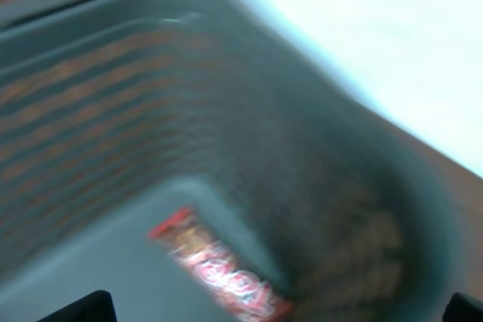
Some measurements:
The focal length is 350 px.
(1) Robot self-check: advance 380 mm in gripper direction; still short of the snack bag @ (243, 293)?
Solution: no
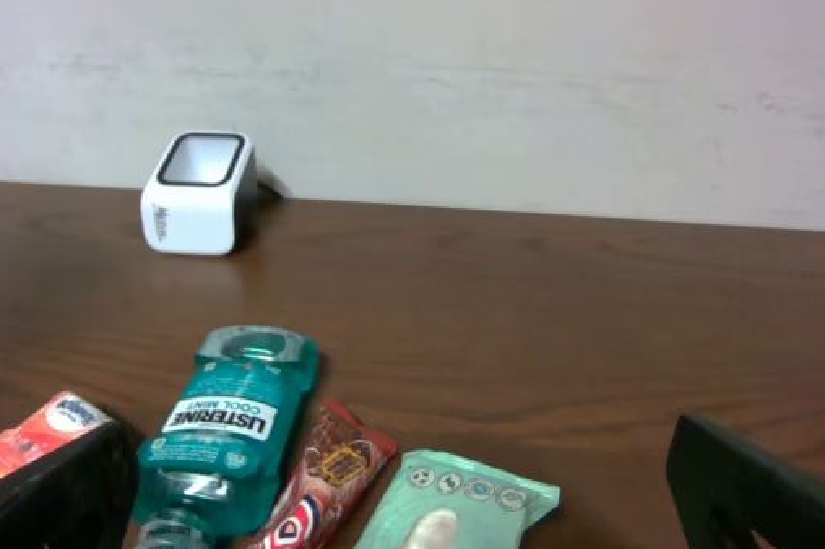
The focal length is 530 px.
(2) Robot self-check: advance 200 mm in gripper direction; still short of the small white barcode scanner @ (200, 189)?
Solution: yes
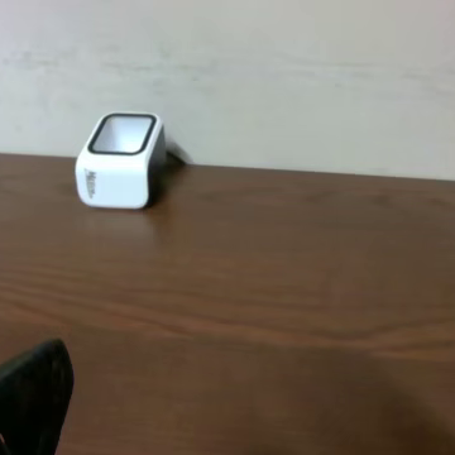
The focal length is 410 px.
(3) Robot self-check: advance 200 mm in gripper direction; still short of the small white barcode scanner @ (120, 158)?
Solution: yes
